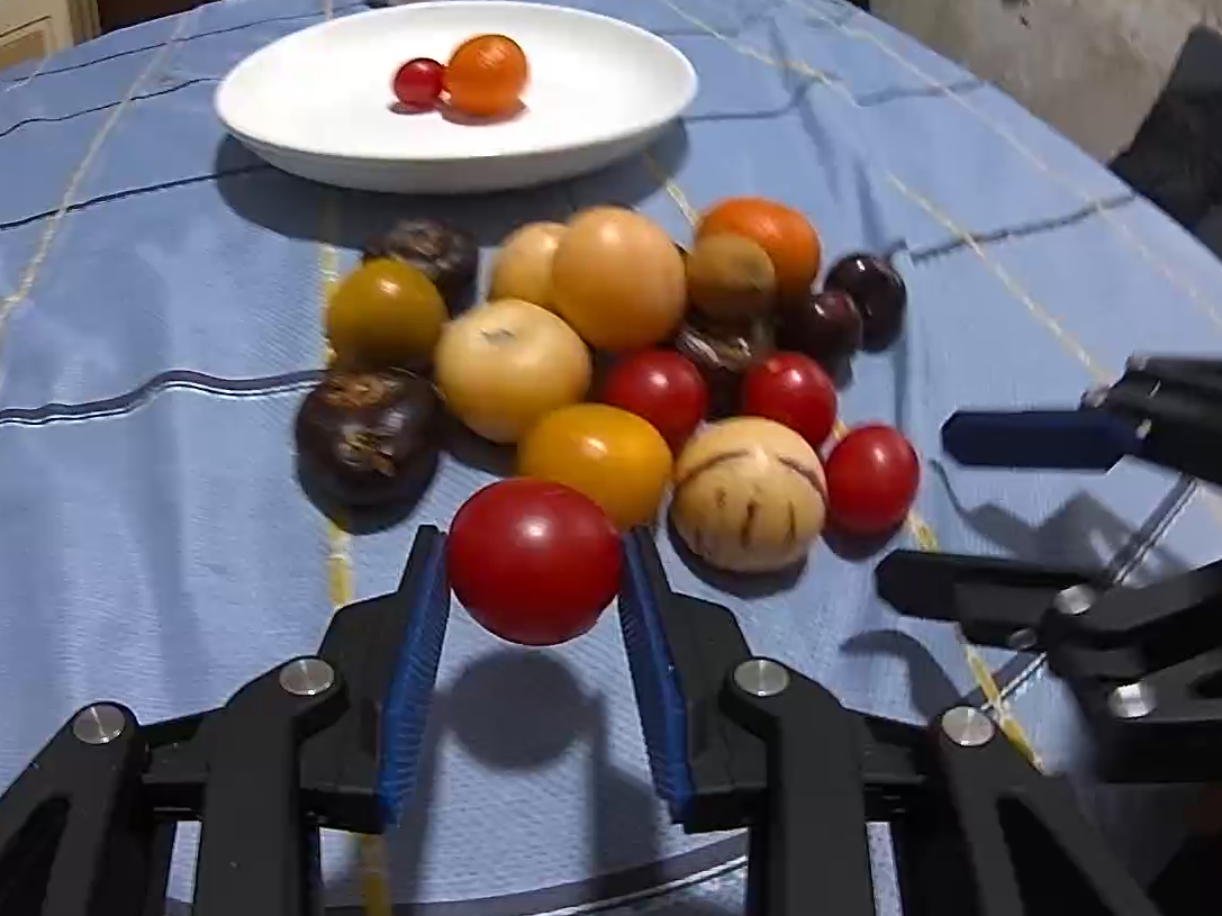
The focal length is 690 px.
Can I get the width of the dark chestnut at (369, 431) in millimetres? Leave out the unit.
39
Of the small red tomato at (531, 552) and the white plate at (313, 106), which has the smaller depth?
small red tomato
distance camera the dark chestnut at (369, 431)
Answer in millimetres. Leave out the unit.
177
